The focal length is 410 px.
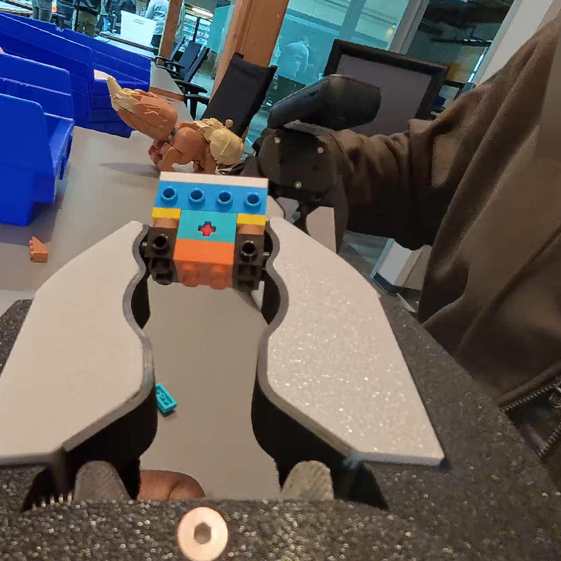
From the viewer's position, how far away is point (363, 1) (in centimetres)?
440.7

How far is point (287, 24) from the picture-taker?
473.7 centimetres

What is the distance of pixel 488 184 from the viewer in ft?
1.270

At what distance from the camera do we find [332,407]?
0.240ft

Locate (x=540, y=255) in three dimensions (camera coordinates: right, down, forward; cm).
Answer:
(17.0, -1.9, 31.8)

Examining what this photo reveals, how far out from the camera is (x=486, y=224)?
36.1 centimetres

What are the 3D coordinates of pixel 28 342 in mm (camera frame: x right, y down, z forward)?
(-50, 12, 74)

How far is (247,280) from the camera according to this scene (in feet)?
0.380

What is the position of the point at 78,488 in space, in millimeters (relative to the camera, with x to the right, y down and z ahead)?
(-29, 29, 56)

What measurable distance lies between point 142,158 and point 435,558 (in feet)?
1.955

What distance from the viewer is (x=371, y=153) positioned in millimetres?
464

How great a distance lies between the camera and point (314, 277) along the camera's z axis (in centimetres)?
10.3

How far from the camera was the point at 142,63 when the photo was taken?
0.867m
